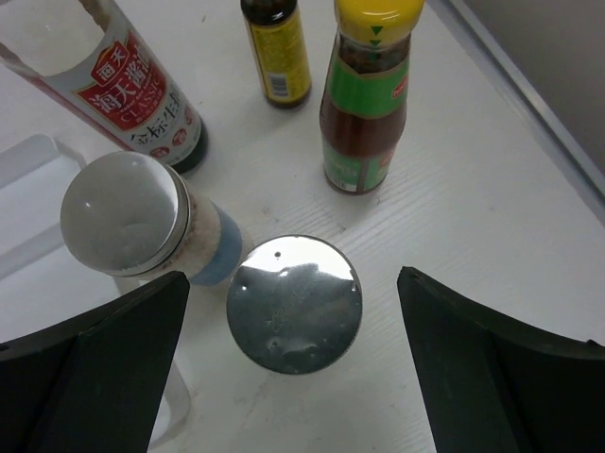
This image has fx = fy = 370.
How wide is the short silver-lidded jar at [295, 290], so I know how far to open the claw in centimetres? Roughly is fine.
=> 6
